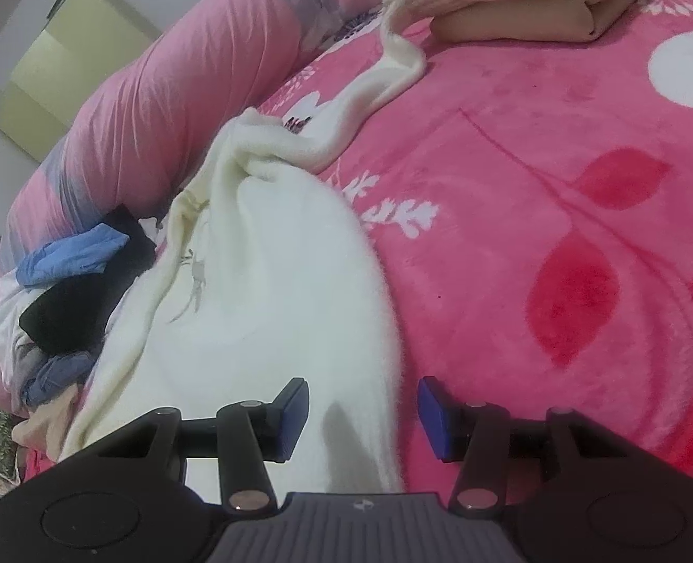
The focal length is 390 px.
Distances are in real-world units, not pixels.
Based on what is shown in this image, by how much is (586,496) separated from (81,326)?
77.6 cm

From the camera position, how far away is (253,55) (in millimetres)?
649

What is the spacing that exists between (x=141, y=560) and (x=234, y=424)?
0.145 ft

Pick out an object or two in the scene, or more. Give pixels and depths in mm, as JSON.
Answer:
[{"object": "white fleecy garment", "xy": [273, 301], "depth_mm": 260}]

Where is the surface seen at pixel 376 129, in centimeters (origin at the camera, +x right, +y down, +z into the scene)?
(2.7, -14.2, 34.7)

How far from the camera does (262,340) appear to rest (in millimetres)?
231

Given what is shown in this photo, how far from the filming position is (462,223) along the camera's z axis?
0.652 feet

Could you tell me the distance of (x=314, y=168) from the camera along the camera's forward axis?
0.364m

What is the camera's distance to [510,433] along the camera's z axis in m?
0.077

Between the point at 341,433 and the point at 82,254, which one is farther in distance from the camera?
the point at 82,254

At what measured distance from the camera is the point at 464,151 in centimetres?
23.9

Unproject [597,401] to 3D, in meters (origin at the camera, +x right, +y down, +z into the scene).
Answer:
(0.082, 0.039, 0.105)

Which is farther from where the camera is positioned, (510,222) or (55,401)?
(55,401)

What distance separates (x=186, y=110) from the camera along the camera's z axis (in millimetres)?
660

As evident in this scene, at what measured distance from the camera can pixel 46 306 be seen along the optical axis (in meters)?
0.599

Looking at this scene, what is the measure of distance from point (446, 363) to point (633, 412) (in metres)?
0.078

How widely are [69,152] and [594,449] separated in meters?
0.899

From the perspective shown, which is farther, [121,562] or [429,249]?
[429,249]
